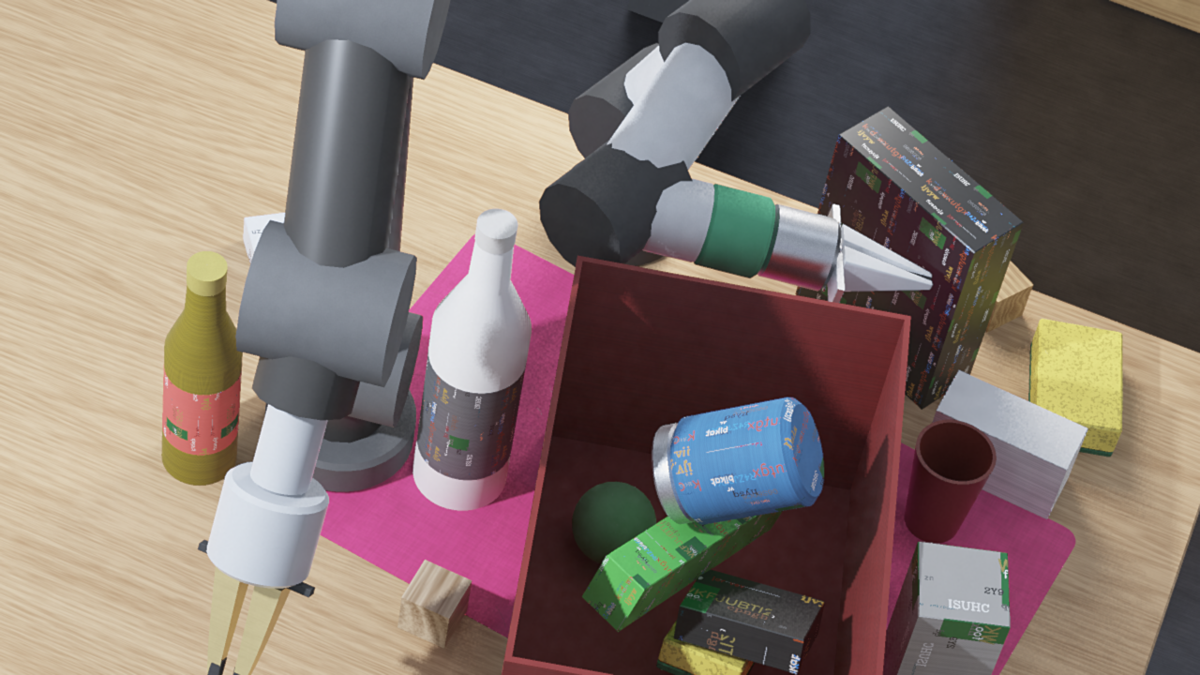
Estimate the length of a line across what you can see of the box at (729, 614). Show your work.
True size ≈ 10.2 cm
Edges: (683, 601), (815, 639)
Apparent size = sqrt((815 - 683)^2 + (639 - 601)^2) = 137 px
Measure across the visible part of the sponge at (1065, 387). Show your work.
True size ≈ 7.9 cm
Edges: (1028, 386), (1121, 389)
Apparent size = sqrt((1121 - 1028)^2 + (389 - 386)^2) = 93 px
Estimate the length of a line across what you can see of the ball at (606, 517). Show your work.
True size ≈ 6.4 cm
Edges: (575, 541), (641, 492)
Apparent size = sqrt((641 - 575)^2 + (541 - 492)^2) = 82 px
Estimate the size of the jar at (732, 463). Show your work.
True size ≈ 12.5 cm
Edges: (653, 478), (820, 447)
Apparent size = sqrt((820 - 653)^2 + (478 - 447)^2) = 170 px
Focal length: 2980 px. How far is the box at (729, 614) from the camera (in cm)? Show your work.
Depth = focal length * true size / apparent size = 2980 * 10.2 / 137 = 221.9 cm
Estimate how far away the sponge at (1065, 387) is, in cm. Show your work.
Depth = focal length * true size / apparent size = 2980 * 7.9 / 93 = 253.1 cm
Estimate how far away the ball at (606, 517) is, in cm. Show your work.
Depth = focal length * true size / apparent size = 2980 * 6.4 / 82 = 232.6 cm
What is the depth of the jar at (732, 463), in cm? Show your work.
Depth = focal length * true size / apparent size = 2980 * 12.5 / 170 = 219.1 cm
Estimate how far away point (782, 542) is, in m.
2.405
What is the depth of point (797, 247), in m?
2.331
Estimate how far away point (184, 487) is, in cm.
236.9
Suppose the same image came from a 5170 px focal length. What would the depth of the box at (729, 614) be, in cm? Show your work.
Depth = focal length * true size / apparent size = 5170 * 10.2 / 137 = 384.9 cm
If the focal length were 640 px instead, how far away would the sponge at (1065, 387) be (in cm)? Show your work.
Depth = focal length * true size / apparent size = 640 * 7.9 / 93 = 54.4 cm
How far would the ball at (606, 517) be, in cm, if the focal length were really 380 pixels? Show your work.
Depth = focal length * true size / apparent size = 380 * 6.4 / 82 = 29.7 cm
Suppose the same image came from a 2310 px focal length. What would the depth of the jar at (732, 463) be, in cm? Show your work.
Depth = focal length * true size / apparent size = 2310 * 12.5 / 170 = 169.9 cm
